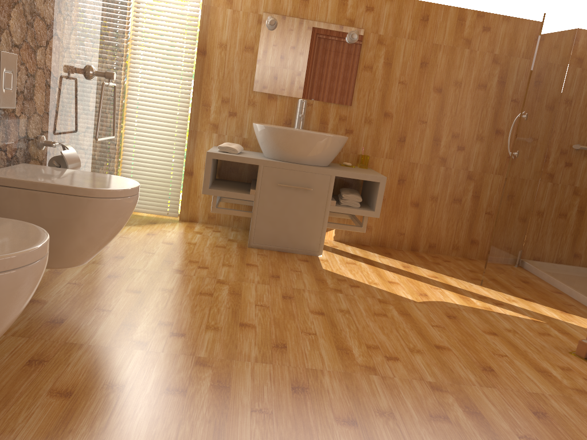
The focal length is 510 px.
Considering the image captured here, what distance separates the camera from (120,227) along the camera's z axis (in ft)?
6.44

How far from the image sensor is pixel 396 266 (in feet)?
10.9

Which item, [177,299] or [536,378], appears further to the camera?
[177,299]

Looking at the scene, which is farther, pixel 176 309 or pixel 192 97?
pixel 192 97

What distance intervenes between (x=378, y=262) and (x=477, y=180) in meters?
1.06

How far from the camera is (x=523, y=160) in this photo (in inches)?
125

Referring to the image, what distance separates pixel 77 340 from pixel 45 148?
38.8 inches

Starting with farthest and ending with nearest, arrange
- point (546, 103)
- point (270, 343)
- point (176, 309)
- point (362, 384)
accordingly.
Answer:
point (546, 103) → point (176, 309) → point (270, 343) → point (362, 384)

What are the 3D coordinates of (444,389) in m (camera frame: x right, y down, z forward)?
(0.54, 0.60, 1.80)

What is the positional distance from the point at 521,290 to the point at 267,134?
1.89 metres

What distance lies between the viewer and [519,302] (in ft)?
9.70

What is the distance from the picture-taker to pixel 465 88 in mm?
3613

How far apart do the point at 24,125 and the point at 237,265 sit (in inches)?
50.4

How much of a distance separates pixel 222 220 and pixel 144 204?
1.86 ft

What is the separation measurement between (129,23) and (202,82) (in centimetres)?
59

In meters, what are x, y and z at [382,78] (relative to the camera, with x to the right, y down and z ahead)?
(0.62, -0.99, 3.56)

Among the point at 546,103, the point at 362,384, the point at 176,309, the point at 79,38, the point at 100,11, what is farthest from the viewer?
the point at 546,103

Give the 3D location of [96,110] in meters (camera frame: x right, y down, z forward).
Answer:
(-1.13, -0.63, 2.92)

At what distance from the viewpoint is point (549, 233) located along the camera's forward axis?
12.7 ft

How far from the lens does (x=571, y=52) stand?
360 centimetres

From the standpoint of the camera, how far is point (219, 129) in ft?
11.7

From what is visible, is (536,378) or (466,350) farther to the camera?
(466,350)

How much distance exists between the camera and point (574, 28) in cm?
345
